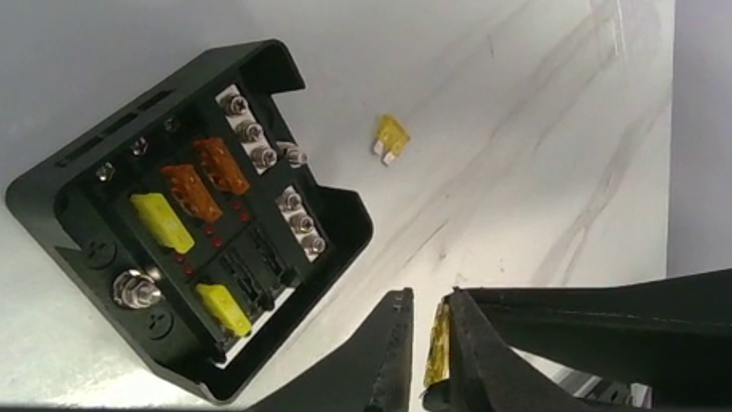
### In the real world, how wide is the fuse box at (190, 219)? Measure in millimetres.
87 millimetres.

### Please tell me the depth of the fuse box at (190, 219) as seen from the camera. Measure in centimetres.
18.7 centimetres.

